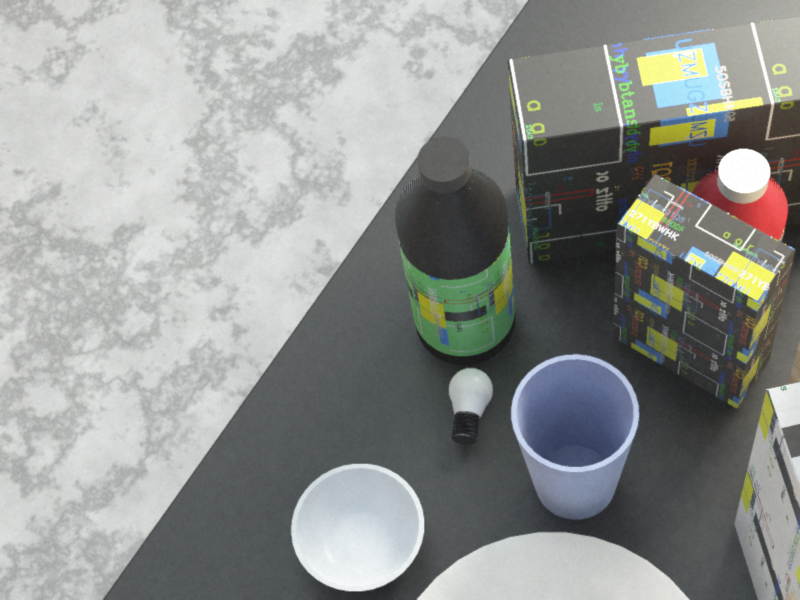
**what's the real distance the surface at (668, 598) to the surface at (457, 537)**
around 14.0 centimeters

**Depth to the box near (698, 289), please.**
around 102.6 centimeters

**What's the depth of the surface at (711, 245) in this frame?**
around 101.1 centimeters

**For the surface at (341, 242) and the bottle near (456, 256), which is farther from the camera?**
the surface at (341, 242)

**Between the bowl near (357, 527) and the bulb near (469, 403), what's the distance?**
around 10.7 centimeters

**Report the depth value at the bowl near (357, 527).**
around 111.5 centimeters

